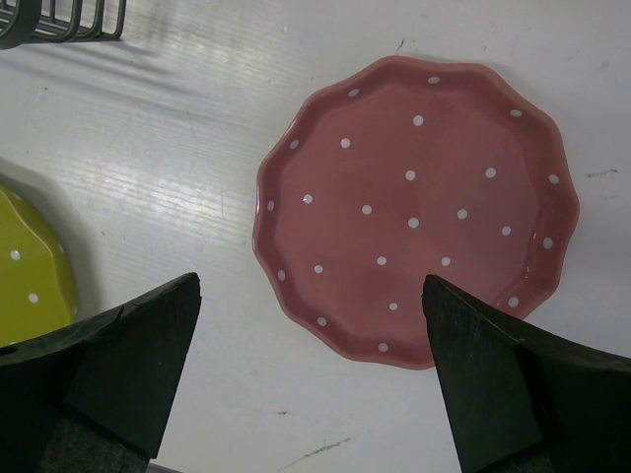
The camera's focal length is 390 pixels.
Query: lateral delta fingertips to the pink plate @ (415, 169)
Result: For the pink plate: 2.5 inches to the right.
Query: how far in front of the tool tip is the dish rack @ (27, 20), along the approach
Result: It's 2.9 inches.
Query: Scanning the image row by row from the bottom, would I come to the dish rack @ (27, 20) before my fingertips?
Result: No.
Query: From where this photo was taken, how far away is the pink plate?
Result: That's 9.6 inches.
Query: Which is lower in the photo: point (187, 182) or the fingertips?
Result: The fingertips are lower in the photo.
